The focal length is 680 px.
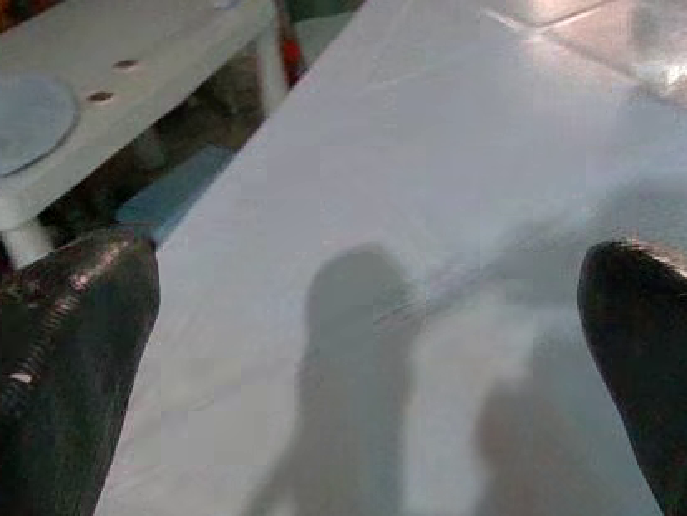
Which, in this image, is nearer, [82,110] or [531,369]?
[531,369]

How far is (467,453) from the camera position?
157 millimetres

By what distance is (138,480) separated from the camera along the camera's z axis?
0.165 m

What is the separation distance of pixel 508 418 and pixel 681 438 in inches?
3.26

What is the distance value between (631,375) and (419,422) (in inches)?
3.11

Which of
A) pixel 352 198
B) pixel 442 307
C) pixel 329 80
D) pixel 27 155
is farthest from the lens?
pixel 27 155

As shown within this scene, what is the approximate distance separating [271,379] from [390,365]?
32mm

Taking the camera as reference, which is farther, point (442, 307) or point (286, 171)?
point (286, 171)

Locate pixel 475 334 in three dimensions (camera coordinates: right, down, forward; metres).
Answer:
(0.035, 0.020, 0.183)

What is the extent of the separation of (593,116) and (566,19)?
103 mm

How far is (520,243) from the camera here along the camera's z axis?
208mm

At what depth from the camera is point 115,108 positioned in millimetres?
877

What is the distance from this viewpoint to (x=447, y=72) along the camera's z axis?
310 mm

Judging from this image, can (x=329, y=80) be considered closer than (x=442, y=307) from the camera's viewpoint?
No

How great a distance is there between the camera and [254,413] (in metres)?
0.175

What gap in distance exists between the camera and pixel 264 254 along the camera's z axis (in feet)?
0.735

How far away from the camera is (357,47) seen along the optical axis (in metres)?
0.347

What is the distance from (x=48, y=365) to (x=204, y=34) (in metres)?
1.034

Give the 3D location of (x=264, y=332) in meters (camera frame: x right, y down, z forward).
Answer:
(-0.023, 0.021, 0.196)

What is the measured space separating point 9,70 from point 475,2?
2.922 ft

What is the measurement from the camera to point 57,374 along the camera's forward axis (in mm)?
69

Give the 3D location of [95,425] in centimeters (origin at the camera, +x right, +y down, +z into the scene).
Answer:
(-2.9, 2.0, 8.0)

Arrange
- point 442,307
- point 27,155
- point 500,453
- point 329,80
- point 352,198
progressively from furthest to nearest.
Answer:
point 27,155 → point 329,80 → point 352,198 → point 442,307 → point 500,453
